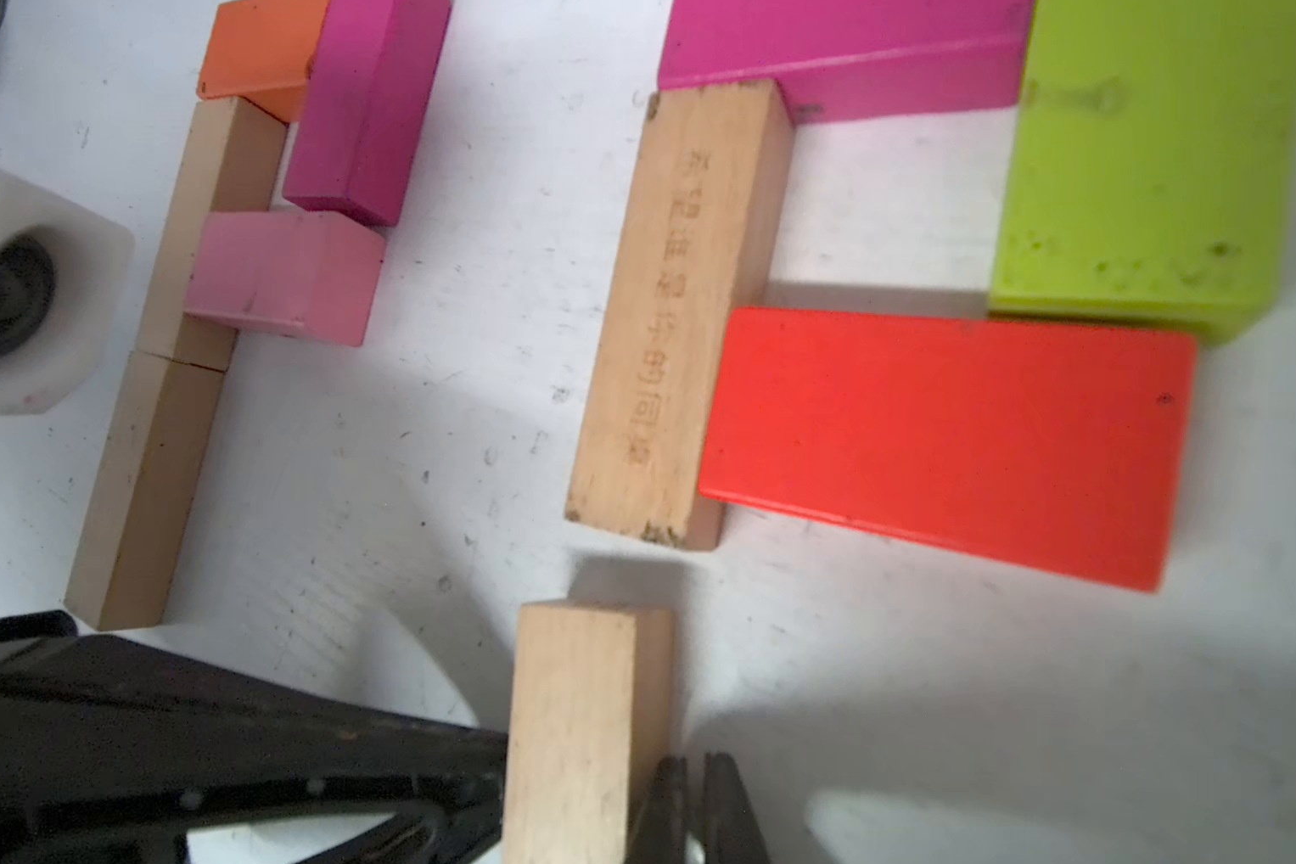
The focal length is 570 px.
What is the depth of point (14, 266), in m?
0.08
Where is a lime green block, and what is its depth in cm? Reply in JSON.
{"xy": [1144, 134], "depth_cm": 7.4}
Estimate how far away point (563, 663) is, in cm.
9.7
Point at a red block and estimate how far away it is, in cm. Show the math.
Pixel: (940, 434)
Edges: (928, 545), (965, 320)
Size in the image = sqrt((965 - 928)^2 + (545 - 320)^2) = 228 px
Real size ≈ 3.0 cm
Depth = focal length * real size / size in the image = 570 * 3.0 / 228 = 7.5 cm
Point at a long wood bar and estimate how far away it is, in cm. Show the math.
Pixel: (677, 311)
Edges: (639, 539), (726, 84)
Size in the image = sqrt((726 - 639)^2 + (539 - 84)^2) = 463 px
Real size ≈ 7.5 cm
Depth = focal length * real size / size in the image = 570 * 7.5 / 463 = 9.2 cm
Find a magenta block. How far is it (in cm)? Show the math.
Pixel: (844, 19)
Edges: (664, 41), (1026, 41)
Size in the image = 1026 - 664 = 362 px
Real size ≈ 6.0 cm
Depth = focal length * real size / size in the image = 570 * 6.0 / 362 = 9.4 cm
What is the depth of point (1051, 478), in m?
0.07
